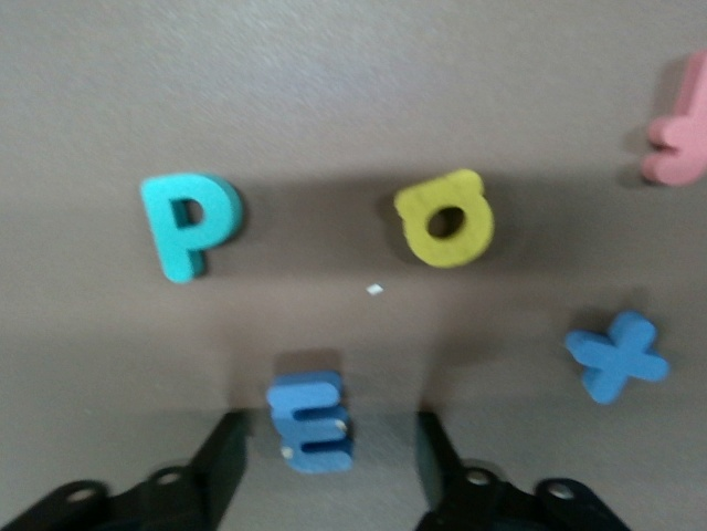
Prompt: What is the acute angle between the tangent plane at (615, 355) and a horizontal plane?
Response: approximately 2°

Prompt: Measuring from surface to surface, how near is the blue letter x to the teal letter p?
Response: approximately 105 millimeters

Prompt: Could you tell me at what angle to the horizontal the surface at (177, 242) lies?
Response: approximately 4°

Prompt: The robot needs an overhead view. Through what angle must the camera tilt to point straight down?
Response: approximately 19°

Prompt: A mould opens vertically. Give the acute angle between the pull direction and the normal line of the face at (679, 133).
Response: approximately 3°

